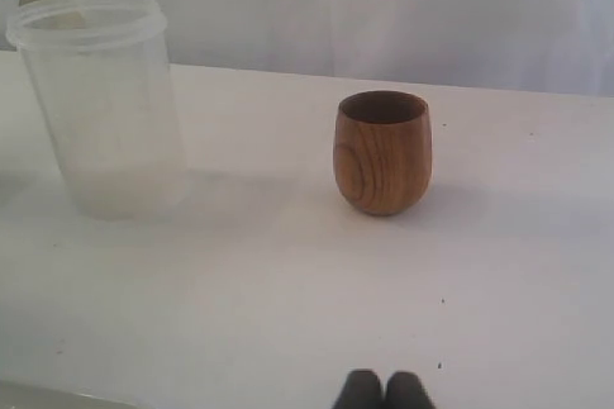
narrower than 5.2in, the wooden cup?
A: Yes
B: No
A
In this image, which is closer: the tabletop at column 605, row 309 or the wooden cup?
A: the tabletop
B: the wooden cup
A
